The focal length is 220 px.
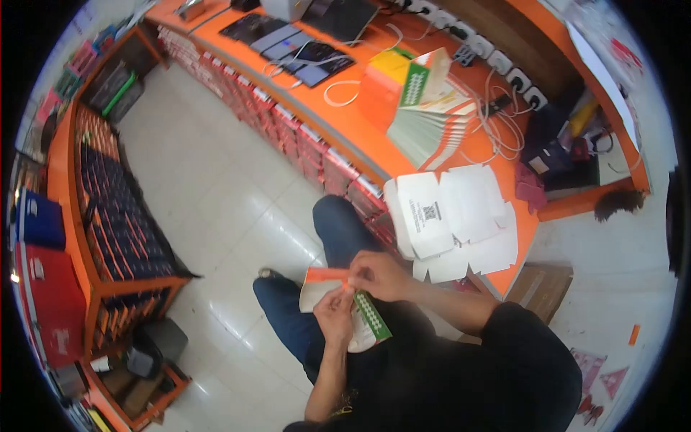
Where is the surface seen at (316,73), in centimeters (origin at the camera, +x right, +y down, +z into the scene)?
(-7.5, -38.5, 47.8)

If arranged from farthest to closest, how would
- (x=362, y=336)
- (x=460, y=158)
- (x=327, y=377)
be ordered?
(x=460, y=158) > (x=362, y=336) > (x=327, y=377)

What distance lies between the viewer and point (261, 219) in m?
1.27

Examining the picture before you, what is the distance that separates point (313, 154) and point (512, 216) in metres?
0.62

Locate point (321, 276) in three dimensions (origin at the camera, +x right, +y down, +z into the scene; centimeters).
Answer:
(-4.4, 9.9, 39.2)

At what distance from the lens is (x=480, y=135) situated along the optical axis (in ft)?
1.62

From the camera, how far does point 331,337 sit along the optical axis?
372 millimetres

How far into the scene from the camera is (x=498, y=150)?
0.50 metres

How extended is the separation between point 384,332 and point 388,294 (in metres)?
0.07

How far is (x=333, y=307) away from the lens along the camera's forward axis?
418 millimetres

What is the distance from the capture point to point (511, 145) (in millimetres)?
502

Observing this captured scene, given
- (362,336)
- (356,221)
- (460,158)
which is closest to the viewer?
(362,336)

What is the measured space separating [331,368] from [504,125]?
2.652 feet

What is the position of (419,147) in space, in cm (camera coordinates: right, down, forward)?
(14.6, -14.8, 40.6)

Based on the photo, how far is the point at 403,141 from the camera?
0.43m

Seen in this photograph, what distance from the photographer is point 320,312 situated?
40.5 cm

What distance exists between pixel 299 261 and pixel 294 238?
0.431 feet

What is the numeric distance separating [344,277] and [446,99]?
0.39m

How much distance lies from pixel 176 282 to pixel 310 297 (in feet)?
3.66

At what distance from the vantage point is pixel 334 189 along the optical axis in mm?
815

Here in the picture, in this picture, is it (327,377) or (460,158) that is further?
(460,158)

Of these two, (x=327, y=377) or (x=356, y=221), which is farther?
(x=356, y=221)
